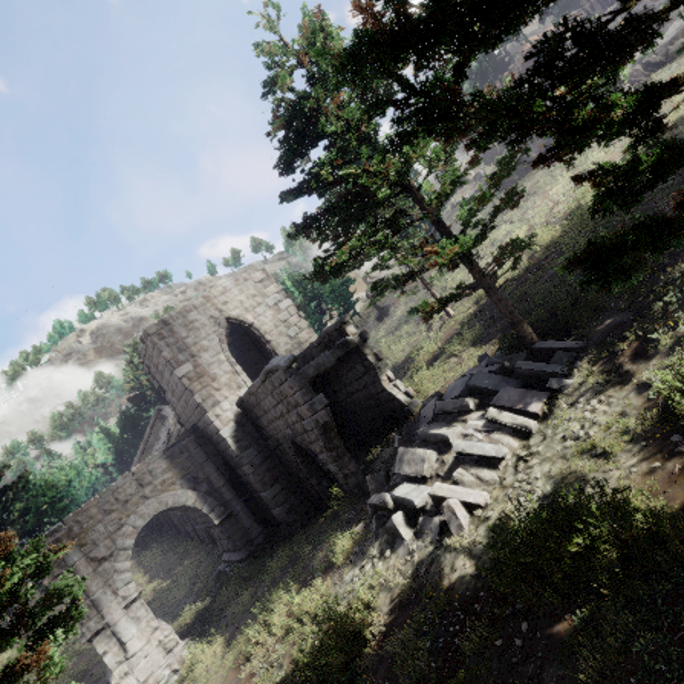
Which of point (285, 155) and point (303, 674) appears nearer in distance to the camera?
point (303, 674)

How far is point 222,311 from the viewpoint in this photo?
20489mm

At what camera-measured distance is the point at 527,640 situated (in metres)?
6.41

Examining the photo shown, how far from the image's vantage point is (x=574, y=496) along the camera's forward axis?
702 centimetres

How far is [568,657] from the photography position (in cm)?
566

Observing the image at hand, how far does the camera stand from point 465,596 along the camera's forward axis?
7.83 metres

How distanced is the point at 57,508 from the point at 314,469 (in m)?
45.1

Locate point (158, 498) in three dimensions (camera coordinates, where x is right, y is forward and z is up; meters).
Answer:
(-7.29, 19.39, -6.13)

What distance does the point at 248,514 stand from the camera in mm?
20561

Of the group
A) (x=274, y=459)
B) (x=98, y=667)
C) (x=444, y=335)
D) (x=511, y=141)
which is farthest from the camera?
(x=98, y=667)

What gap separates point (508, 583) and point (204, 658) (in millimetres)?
11825

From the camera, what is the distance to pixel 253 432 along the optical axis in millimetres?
19373

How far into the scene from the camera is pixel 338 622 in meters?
9.77

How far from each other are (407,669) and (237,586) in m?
12.6

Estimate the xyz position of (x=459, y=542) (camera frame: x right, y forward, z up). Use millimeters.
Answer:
(2030, 8778, -3464)

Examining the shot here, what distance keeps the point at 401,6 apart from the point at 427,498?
957 cm

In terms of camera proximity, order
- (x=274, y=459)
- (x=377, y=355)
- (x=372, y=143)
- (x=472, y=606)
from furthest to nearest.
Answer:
(x=274, y=459) → (x=377, y=355) → (x=372, y=143) → (x=472, y=606)

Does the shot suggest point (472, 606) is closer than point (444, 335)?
Yes

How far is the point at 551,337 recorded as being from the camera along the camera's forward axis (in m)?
13.0

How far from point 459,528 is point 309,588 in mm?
6438

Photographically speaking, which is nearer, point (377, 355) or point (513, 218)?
point (377, 355)

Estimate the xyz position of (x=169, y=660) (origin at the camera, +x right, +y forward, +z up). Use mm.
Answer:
(-5953, 17069, -10859)

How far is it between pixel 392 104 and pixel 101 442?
64.0 m
